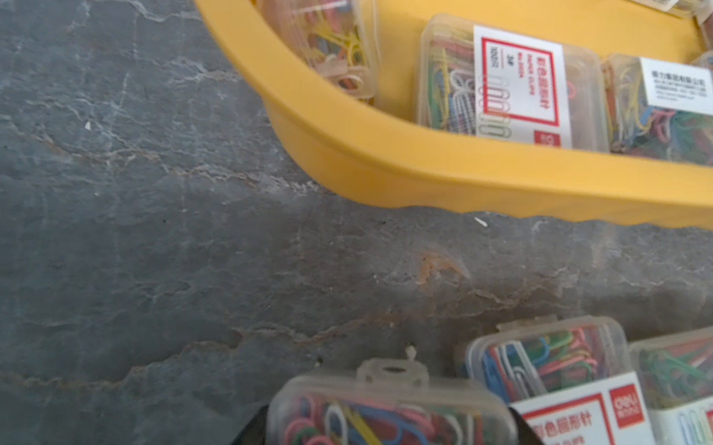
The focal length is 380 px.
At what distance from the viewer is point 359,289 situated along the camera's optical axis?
12.9cm

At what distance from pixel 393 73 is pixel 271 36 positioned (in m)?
0.092

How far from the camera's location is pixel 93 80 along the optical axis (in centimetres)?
13.0

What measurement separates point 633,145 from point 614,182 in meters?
0.089

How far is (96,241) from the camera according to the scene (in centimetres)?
12.0

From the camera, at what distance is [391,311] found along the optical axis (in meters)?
0.129

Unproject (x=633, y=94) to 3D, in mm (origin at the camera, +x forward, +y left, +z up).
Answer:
(133, -106, 46)

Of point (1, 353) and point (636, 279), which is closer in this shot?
point (1, 353)

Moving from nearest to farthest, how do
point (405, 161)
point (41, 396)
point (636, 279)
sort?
1. point (405, 161)
2. point (41, 396)
3. point (636, 279)

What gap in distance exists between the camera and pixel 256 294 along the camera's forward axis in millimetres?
123

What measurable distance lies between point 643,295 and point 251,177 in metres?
0.160

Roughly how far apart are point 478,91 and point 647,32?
126mm

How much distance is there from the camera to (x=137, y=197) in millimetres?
124

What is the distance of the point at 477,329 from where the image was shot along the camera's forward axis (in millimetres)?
132

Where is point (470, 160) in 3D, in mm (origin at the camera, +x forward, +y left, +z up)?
(63, -20, 10)

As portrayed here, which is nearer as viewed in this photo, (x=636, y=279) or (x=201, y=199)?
(x=201, y=199)

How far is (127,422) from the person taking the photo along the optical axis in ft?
0.363
